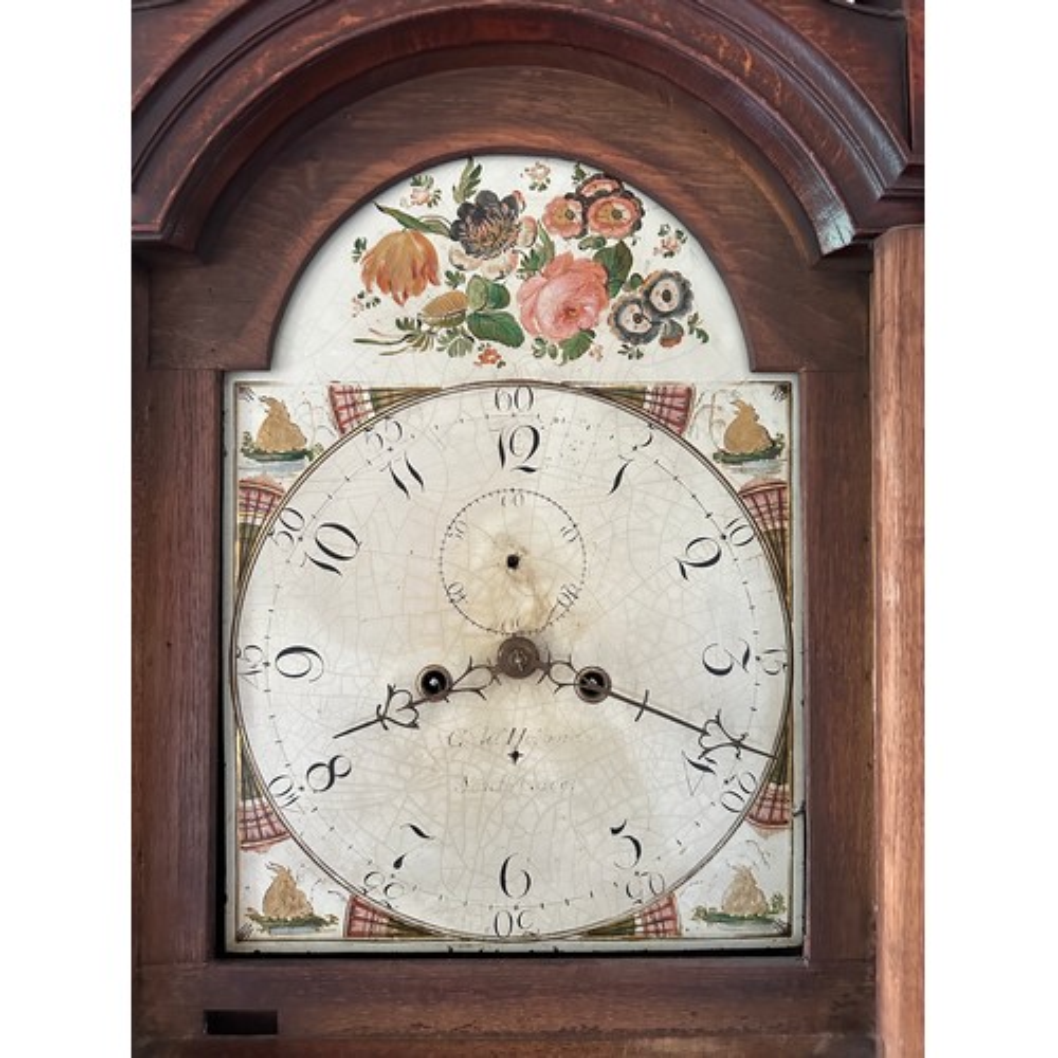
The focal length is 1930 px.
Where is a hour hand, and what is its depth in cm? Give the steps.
Location: (424, 695)
Endpoints: (335, 735), (494, 667)
Apparent size = √((494 - 335)² + (735 - 667)²) = 173 px
Real size ≈ 9.9 cm
Depth = focal length × real size / apparent size = 1930 × 9.9 / 173 = 110.4 cm
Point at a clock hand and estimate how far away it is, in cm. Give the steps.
Location: (604, 690)
Endpoints: (540, 665), (773, 758)
Apparent size = √((773 - 540)² + (758 - 665)²) = 251 px
Real size ≈ 14.3 cm
Depth = focal length × real size / apparent size = 1930 × 14.3 / 251 = 110.0 cm
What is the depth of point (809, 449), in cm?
110.7
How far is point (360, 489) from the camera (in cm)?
111.3
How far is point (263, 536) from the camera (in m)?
1.113
